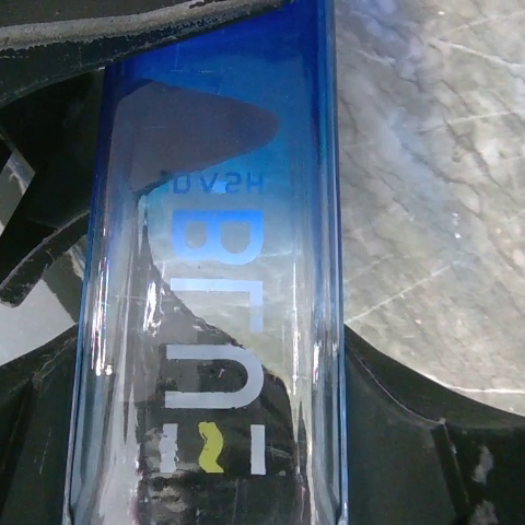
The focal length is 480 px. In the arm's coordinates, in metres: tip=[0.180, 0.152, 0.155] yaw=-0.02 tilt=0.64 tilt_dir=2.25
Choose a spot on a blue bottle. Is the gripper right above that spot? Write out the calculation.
Blue bottle: at (208, 436)
Going straight down, the gripper lands at: (216, 319)
Error right in the picture ~ 0.021 m
Error up in the picture ~ -0.003 m
Picture right, in the arm's axes = (cos(yaw), sin(yaw)) = (cos(-0.02), sin(-0.02)) = (1.000, -0.020)
Picture up, in the arm's axes = (-sin(yaw), cos(yaw)) = (0.020, 1.000)
Move = error right * picture right + error up * picture up = 0.021 * (1.000, -0.020) + (-0.003) * (0.020, 1.000) = (0.021, -0.003) m
Target = tip + move = (0.180, 0.152) + (0.021, -0.003) = (0.201, 0.149) m
Distance to move = sqrt(0.021**2 + (-0.003)**2) = 0.021 m
Lined up (within 0.02 m)? 0.021 >= 0.02, so no
